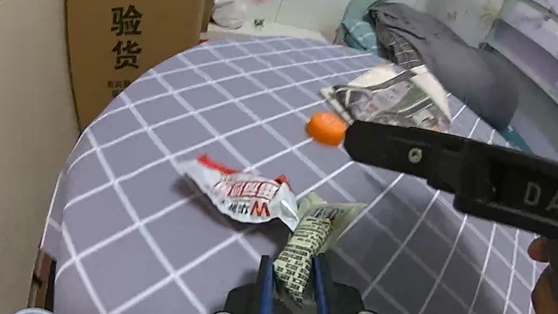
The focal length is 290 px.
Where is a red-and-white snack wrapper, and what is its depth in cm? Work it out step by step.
Pixel: (244, 197)
Edges: (230, 217), (242, 172)
Apparent span = √((242 - 230)² + (217 - 172)²) = 47 px
Actual span ≈ 2.4 cm
Distance = focal length · actual span / apparent span = 290 · 2.4 / 47 = 14.8 cm
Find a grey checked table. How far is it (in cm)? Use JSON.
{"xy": [176, 235], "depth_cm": 13.2}
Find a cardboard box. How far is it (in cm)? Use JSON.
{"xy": [134, 33], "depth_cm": 69.0}
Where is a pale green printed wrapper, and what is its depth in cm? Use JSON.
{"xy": [305, 249], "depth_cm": 12.5}
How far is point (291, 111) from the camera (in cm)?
23.4
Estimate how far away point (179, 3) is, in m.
0.666
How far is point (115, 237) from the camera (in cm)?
12.0
